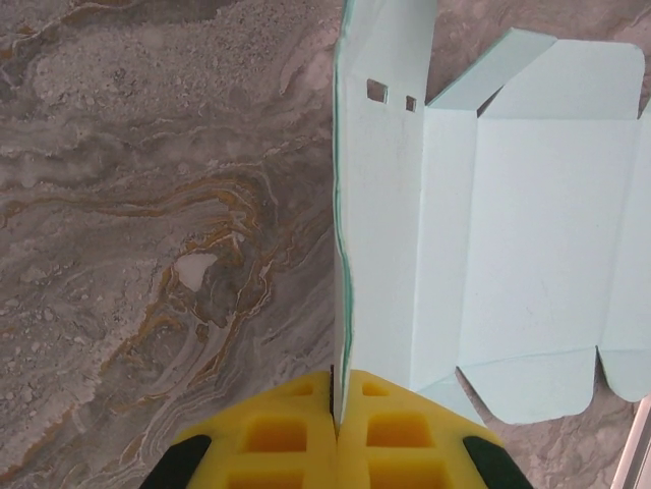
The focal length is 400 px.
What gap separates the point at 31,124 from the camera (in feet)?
0.65

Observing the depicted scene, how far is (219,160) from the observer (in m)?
0.22

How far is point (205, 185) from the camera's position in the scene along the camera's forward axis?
215 millimetres

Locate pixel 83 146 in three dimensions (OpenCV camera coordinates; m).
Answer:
(-0.127, -0.051, 0.204)

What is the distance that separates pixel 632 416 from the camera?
0.847 feet

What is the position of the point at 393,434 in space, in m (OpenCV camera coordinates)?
(0.011, 0.034, 0.071)

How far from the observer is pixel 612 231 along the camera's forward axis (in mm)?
244

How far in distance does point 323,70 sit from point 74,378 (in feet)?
0.69

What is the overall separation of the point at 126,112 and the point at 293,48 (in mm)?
99

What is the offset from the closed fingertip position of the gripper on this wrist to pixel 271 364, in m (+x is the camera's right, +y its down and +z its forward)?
(-0.033, 0.029, 0.122)

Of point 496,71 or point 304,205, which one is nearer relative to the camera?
point 496,71

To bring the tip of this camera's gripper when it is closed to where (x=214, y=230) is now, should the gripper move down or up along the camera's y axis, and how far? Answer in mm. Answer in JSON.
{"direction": "up", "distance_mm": 43}

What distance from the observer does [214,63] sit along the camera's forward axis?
0.22 metres

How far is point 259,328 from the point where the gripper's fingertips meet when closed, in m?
0.13

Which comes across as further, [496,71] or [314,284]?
[314,284]

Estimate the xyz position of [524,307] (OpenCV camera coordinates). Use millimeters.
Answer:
(117, 37, 240)

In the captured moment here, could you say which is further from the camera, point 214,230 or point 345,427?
point 214,230

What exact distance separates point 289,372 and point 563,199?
189 mm

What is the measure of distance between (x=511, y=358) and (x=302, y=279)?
5.35 inches

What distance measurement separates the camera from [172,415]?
203 mm

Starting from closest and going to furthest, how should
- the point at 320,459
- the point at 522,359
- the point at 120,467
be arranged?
the point at 320,459
the point at 120,467
the point at 522,359

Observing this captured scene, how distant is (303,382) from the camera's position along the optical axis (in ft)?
0.27

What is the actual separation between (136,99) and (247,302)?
123 millimetres

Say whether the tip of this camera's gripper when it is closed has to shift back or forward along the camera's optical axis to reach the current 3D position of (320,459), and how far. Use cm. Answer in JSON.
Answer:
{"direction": "back", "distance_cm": 3.4}

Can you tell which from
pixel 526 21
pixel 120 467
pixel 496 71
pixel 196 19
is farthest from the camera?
pixel 526 21

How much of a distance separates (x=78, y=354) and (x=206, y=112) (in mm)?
140

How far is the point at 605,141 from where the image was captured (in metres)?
0.23
